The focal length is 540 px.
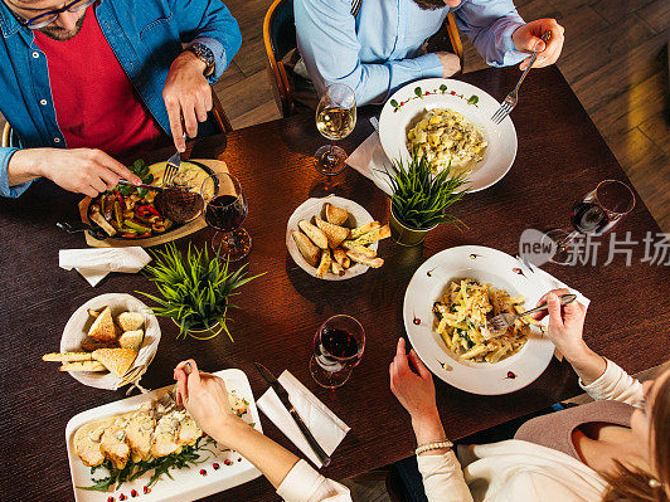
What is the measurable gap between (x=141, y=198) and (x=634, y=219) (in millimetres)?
1452

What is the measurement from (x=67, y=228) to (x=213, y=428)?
0.72 metres

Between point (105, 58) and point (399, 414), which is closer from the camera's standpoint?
point (399, 414)

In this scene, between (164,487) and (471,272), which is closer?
(164,487)

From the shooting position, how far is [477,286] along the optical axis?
4.93 feet

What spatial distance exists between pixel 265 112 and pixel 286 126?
59.4 inches

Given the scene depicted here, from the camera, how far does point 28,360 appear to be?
1.35 metres

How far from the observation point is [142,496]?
4.08 ft

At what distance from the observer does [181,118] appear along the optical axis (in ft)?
5.39

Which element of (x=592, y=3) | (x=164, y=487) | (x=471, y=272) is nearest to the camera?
(x=164, y=487)

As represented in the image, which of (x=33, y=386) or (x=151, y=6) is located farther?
(x=151, y=6)

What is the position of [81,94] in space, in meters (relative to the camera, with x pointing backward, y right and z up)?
(-1.71, -0.83, 0.51)

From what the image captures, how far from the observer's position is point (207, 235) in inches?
60.1

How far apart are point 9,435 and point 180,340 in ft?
1.53

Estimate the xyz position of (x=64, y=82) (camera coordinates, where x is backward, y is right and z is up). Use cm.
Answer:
(-166, -86, 54)

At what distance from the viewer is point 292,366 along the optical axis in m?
1.40

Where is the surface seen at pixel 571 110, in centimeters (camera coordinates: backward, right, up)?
(-180, 75, 45)

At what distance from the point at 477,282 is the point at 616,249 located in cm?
44

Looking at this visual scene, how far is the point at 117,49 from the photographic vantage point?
166cm

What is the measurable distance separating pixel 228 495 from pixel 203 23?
4.87 feet

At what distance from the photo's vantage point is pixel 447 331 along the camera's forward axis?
145 centimetres

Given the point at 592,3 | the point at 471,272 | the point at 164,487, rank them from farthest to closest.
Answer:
the point at 592,3 → the point at 471,272 → the point at 164,487

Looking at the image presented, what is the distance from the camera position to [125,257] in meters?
1.45
